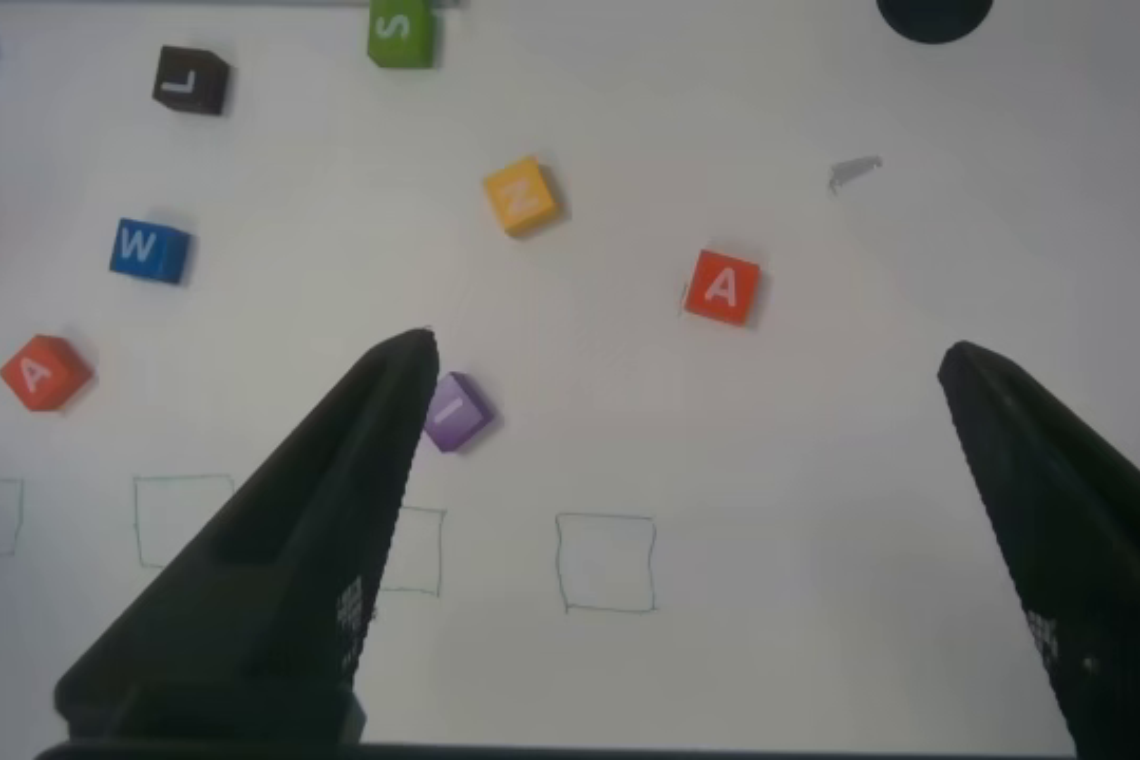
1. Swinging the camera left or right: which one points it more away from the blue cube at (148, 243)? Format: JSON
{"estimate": "right"}
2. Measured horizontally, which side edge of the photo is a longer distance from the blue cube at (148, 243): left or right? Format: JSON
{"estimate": "right"}
